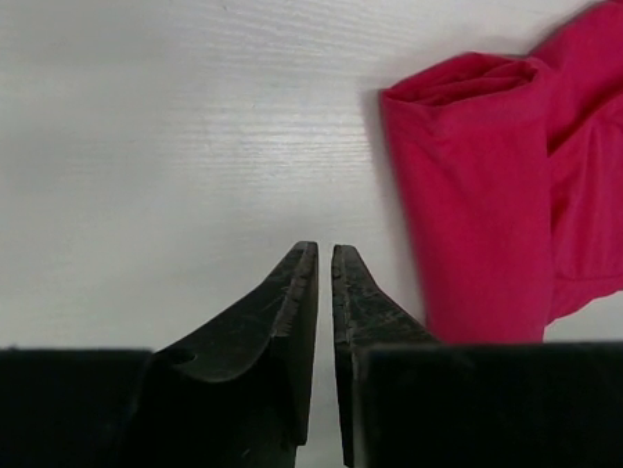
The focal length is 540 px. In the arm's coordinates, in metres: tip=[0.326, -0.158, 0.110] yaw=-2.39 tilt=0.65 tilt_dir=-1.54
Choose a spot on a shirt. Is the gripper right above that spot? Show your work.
Shirt: at (564, 186)
Where the gripper would land: (227, 148)
Offset right in the picture ≈ 0.191 m
Offset up in the picture ≈ -0.049 m
Picture right, in the arm's axes = (cos(yaw), sin(yaw)) = (cos(-2.39), sin(-2.39)) = (-0.731, -0.683)
Picture up, in the arm's axes = (-sin(yaw), cos(yaw)) = (0.683, -0.731)
Move = offset right × picture right + offset up × picture up = 0.191 × (-0.731, -0.683) + (-0.049) × (0.683, -0.731) = (-0.173, -0.095) m
New position = tip + move = (0.326, -0.158) + (-0.173, -0.095) = (0.153, -0.253) m
Distance to move = √((-0.173)² + (-0.095)²) = 0.197 m
Lined up (within 0.02 m)? 0.197 ≥ 0.02, so no
